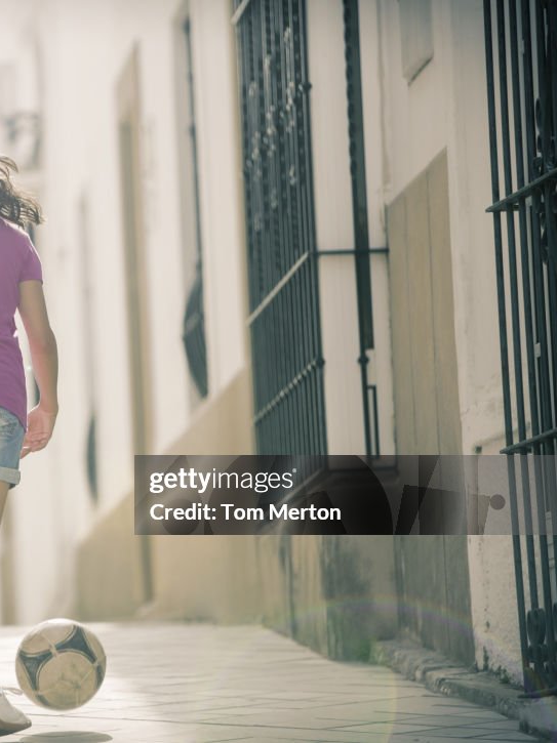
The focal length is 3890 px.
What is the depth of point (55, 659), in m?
9.687
